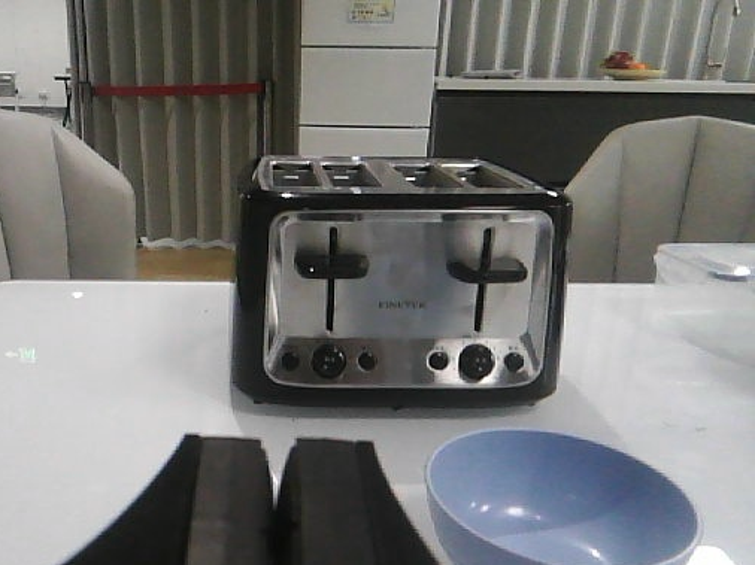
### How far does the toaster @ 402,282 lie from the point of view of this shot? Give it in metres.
Approximately 0.552 m.

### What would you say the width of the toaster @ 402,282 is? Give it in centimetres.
About 24.9 cm, judging by the image.

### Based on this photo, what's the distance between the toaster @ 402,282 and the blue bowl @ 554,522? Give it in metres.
approx 0.202 m

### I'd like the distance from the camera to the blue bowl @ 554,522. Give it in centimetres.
That's 43.2 cm.

